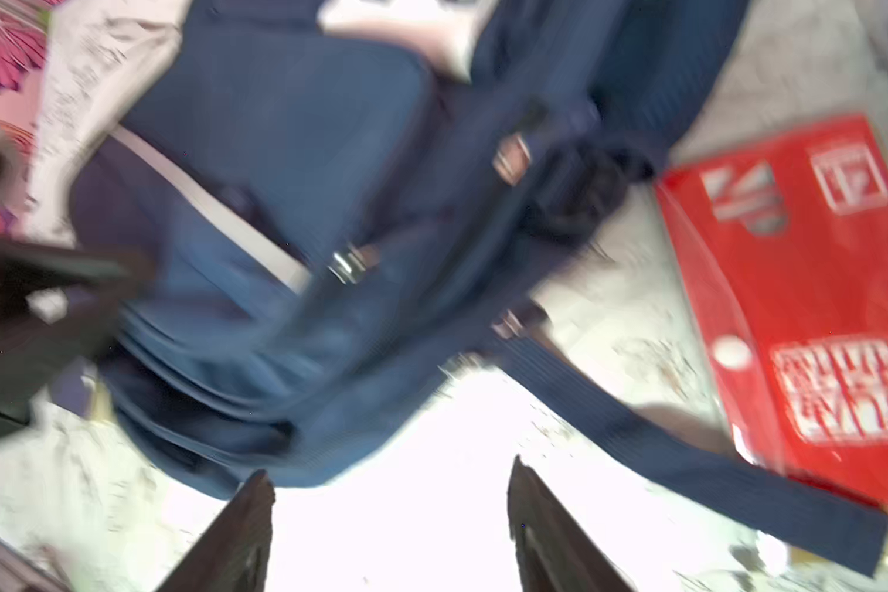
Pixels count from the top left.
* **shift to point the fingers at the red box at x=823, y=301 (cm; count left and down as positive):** (-18.0, -0.3)
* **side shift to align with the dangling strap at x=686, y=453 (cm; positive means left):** -13.3
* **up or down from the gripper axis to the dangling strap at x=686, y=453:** down
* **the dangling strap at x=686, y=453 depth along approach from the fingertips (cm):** 6.4
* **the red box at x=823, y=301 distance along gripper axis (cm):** 8.0
